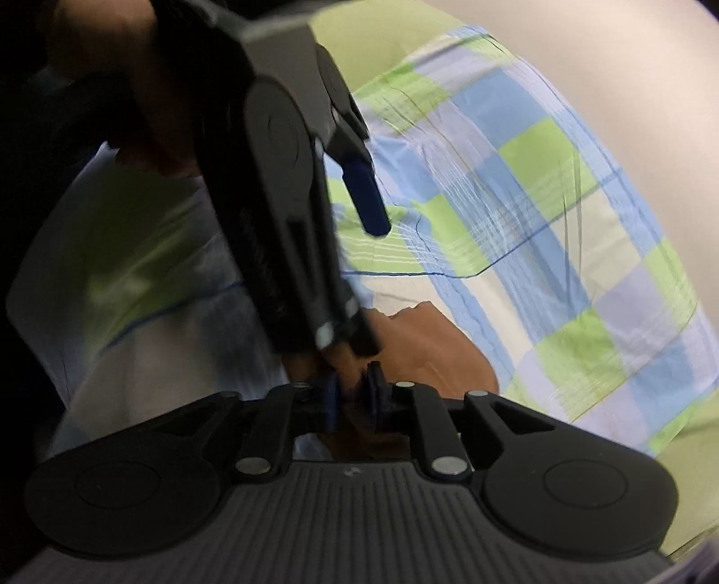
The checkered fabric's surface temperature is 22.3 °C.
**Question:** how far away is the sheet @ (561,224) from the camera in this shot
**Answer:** 20.7 in

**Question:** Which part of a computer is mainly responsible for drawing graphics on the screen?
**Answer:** The graphics card (GPU)

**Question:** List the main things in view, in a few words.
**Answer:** Dark gripper parts, checkered fabric, tan object, hand, pale surface

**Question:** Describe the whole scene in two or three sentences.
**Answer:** A dark gripper reaches toward a tan or brown object resting on a patchwork-like fabric of blue, green, white and pale lavender squares. Another dark mechanical part comes in from the upper left, with what looks like a hand behind it. A plain, pale surface fills the upper right.

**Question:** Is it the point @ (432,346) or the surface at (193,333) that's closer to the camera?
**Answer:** the surface at (193,333)

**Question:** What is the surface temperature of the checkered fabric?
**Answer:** The checkered fabric's surface temperature is 22.3 °C.

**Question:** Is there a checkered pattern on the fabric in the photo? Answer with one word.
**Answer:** Yes

